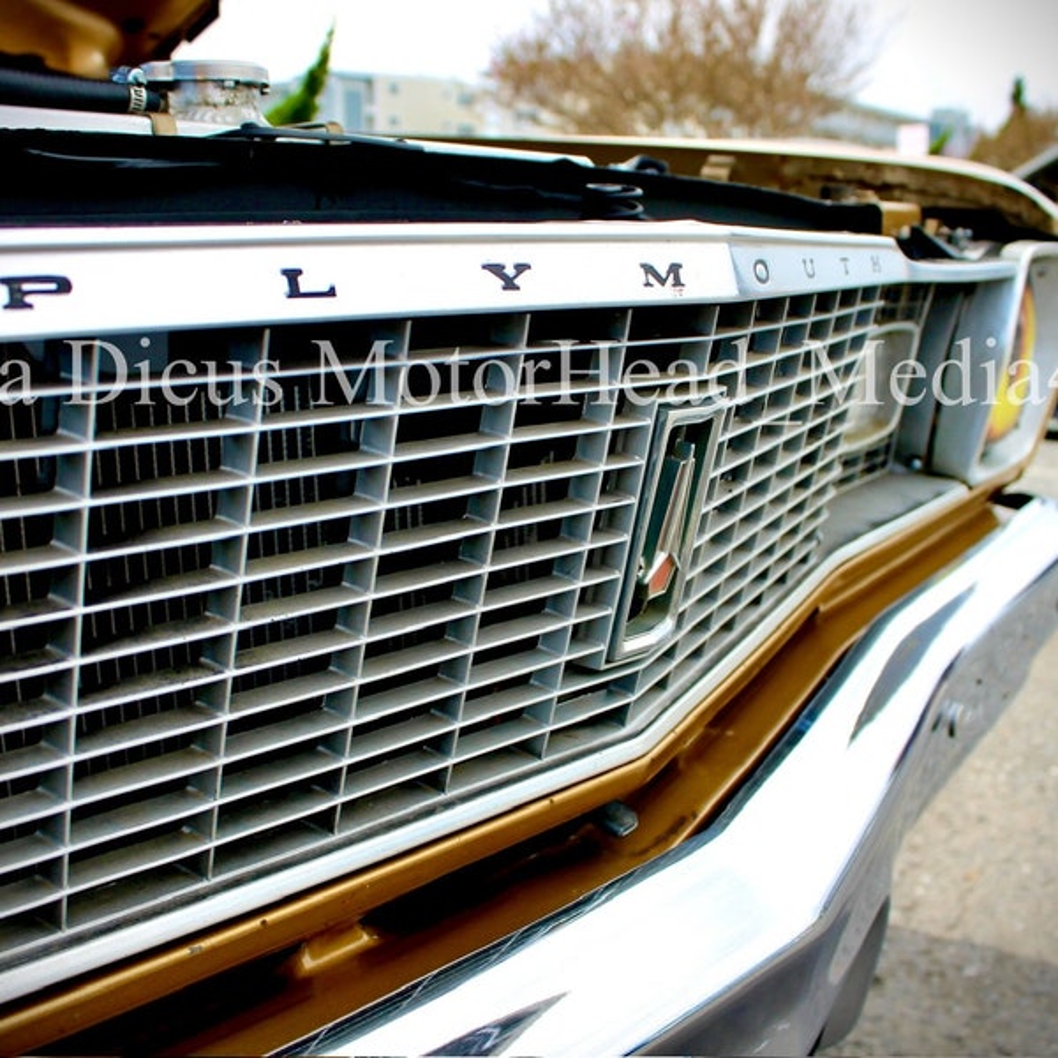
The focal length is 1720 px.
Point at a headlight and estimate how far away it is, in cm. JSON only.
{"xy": [1016, 372], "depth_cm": 180.3}
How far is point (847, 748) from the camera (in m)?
1.428
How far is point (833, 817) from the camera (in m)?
1.389
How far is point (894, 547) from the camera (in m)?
1.689
